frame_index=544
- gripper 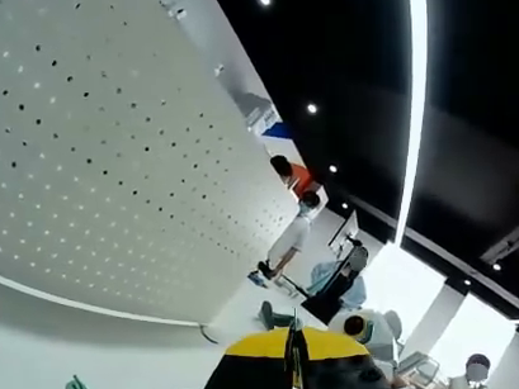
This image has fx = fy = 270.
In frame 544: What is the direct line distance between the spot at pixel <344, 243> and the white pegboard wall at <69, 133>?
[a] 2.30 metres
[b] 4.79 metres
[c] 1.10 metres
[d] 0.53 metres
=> a
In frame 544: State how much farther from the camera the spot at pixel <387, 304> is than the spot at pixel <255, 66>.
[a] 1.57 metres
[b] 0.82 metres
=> a
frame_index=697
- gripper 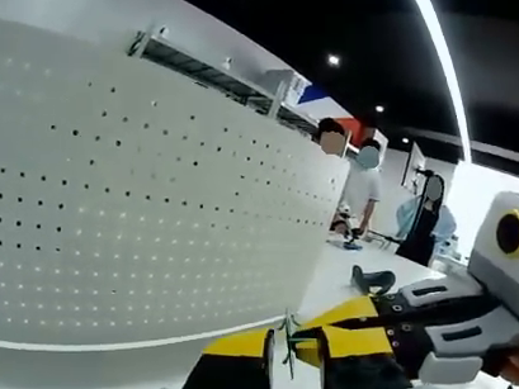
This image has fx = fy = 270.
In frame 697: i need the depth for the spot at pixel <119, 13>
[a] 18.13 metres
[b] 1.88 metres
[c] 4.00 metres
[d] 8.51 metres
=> b
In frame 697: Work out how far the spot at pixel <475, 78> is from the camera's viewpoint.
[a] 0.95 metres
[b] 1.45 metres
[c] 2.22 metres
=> c
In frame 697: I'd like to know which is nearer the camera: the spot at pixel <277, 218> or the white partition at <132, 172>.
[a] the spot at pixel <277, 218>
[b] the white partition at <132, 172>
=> b
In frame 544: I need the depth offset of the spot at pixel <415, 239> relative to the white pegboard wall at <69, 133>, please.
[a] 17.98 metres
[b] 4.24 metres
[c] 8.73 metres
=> b
